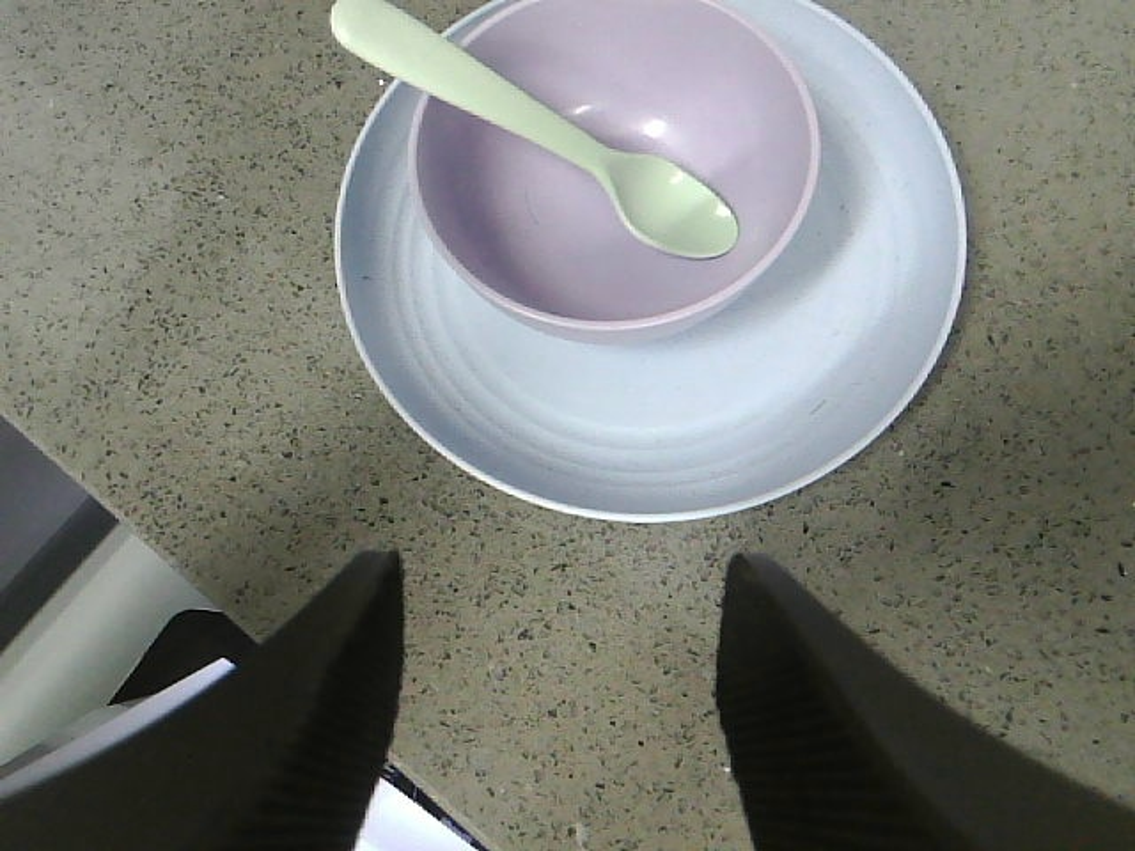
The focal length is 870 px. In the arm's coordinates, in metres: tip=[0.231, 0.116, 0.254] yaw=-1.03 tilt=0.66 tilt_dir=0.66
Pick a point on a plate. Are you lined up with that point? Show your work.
Plate: pixel (719, 417)
Going straight down, the gripper lands at: (602, 634)
Error right in the image ~ 0.041 m
Error up in the image ~ 0.076 m
Image right, in the arm's axes = (cos(yaw), sin(yaw)) = (cos(-1.03), sin(-1.03)) = (0.515, -0.857)
Image up, in the arm's axes = (-sin(yaw), cos(yaw)) = (0.857, 0.515)
Move = error right * image right + error up * image up = 0.041 * (0.515, -0.857) + 0.076 * (0.857, 0.515) = (0.086, 0.004) m
Goal = tip + move = (0.231, 0.116) + (0.086, 0.004) = (0.317, 0.120) m
Length of the move = sqrt(0.086**2 + 0.004**2) = 0.086 m
Lined up (within 0.02 m)? 0.086 >= 0.02, so no
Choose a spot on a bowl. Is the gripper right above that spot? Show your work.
Bowl: pixel (680, 80)
Going straight down, the gripper lands at: (602, 634)
Error right in the image ~ 0.029 m
Error up in the image ~ 0.201 m
Image right, in the arm's axes = (cos(yaw), sin(yaw)) = (cos(-1.03), sin(-1.03)) = (0.515, -0.857)
Image up, in the arm's axes = (-sin(yaw), cos(yaw)) = (0.857, 0.515)
Move = error right * image right + error up * image up = 0.029 * (0.515, -0.857) + 0.201 * (0.857, 0.515) = (0.187, 0.079) m
Goal = tip + move = (0.231, 0.116) + (0.187, 0.079) = (0.418, 0.195) m
Length of the move = sqrt(0.187**2 + 0.079**2) = 0.203 m
Lined up (within 0.02 m)? 0.203 >= 0.02, so no
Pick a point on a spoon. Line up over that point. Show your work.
Spoon: pixel (667, 208)
Going straight down, the gripper lands at: (602, 634)
Error right in the image ~ 0.024 m
Error up in the image ~ 0.152 m
Image right, in the arm's axes = (cos(yaw), sin(yaw)) = (cos(-1.03), sin(-1.03)) = (0.515, -0.857)
Image up, in the arm's axes = (-sin(yaw), cos(yaw)) = (0.857, 0.515)
Move = error right * image right + error up * image up = 0.024 * (0.515, -0.857) + 0.152 * (0.857, 0.515) = (0.143, 0.058) m
Goal = tip + move = (0.231, 0.116) + (0.143, 0.058) = (0.374, 0.174) m
Length of the move = sqrt(0.143**2 + 0.058**2) = 0.154 m
Lined up to begin with (within 0.02 m)? 0.154 >= 0.02, so no
